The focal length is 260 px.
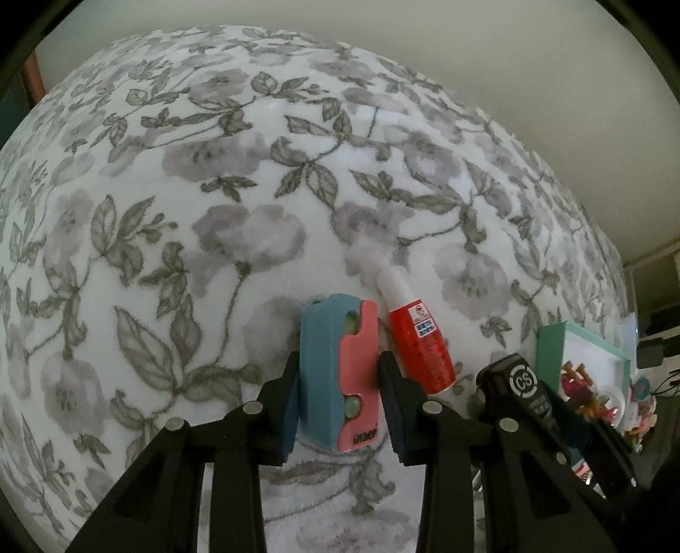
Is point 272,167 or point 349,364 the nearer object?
point 349,364

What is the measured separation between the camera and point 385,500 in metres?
0.12

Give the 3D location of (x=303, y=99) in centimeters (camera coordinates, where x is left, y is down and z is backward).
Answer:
(3.1, -17.0, -18.4)

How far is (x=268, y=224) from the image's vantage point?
14.9 cm

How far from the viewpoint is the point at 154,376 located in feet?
0.36

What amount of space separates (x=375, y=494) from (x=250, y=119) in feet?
0.92

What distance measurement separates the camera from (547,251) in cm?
20.9

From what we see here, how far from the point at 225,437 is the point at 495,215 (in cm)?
25.0

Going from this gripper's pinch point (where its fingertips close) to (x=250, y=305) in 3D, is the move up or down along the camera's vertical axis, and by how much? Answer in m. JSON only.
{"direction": "up", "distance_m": 0.028}

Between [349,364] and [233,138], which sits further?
[233,138]

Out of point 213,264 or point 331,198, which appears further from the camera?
point 331,198

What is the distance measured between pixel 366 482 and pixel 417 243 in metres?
0.16

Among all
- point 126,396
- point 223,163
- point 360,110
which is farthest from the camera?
point 360,110

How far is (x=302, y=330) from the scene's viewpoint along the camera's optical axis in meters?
0.11

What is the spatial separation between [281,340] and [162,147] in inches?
6.39

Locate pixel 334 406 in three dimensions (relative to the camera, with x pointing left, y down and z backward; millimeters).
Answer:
(2, 45, -96)

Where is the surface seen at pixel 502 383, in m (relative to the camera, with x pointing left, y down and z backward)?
(-0.087, 0.048, -0.113)

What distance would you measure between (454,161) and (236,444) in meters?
0.24

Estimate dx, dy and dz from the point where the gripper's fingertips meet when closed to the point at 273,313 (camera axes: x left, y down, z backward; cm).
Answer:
(3.5, -2.3, -0.6)

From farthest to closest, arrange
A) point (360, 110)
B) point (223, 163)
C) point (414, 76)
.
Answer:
point (414, 76)
point (360, 110)
point (223, 163)

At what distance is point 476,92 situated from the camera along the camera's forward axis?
10.41 inches

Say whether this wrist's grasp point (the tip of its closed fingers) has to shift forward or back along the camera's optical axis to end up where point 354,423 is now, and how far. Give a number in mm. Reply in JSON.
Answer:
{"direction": "back", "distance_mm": 30}

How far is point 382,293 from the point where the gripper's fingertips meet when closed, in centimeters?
4.7

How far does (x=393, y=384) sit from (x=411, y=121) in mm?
236

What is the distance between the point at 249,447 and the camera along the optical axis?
0.202ft

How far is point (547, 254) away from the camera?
0.21m

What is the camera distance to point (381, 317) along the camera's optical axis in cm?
15.0
